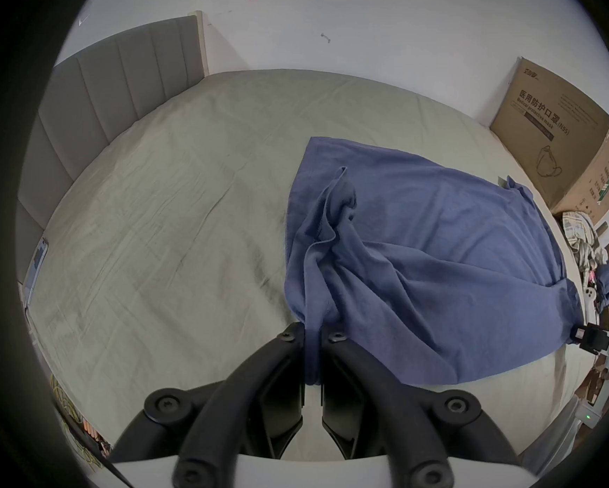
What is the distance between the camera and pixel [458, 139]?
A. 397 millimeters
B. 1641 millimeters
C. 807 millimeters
A
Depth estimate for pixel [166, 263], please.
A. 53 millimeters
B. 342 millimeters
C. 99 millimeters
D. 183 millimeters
D
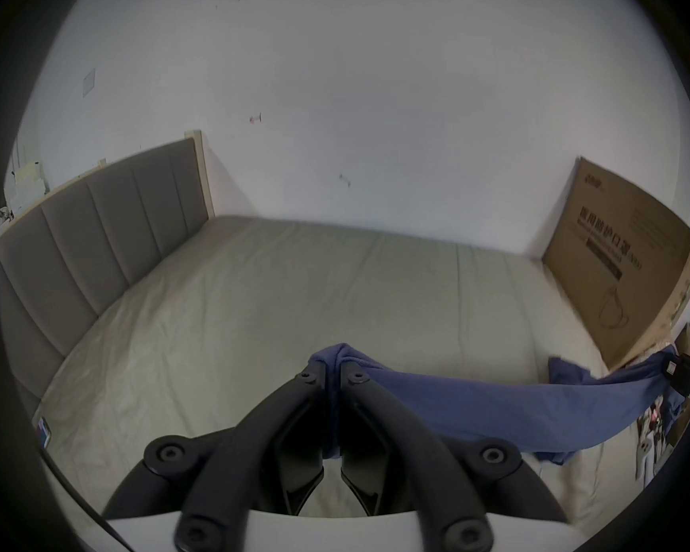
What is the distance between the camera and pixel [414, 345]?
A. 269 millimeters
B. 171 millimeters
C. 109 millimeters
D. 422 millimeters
D
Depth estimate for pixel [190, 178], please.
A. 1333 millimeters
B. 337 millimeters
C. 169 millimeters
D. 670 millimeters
D
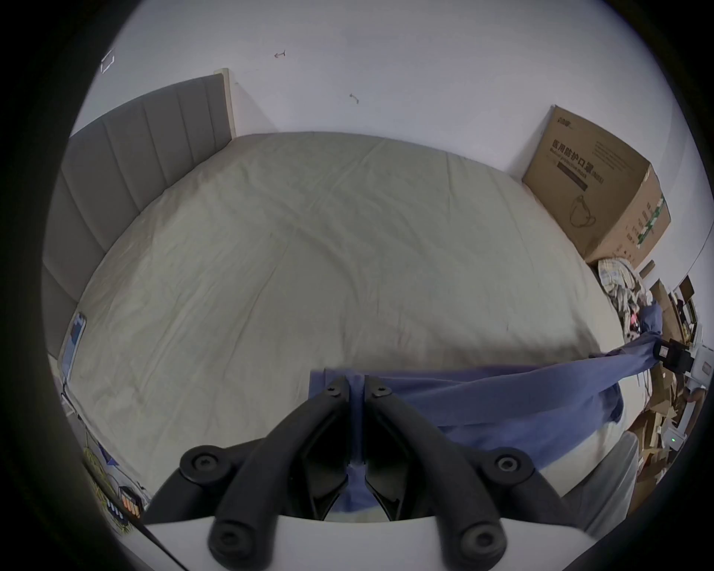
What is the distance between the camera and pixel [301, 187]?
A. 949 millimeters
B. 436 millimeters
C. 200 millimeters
B
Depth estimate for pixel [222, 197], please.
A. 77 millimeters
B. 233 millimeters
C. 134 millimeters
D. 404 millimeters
D
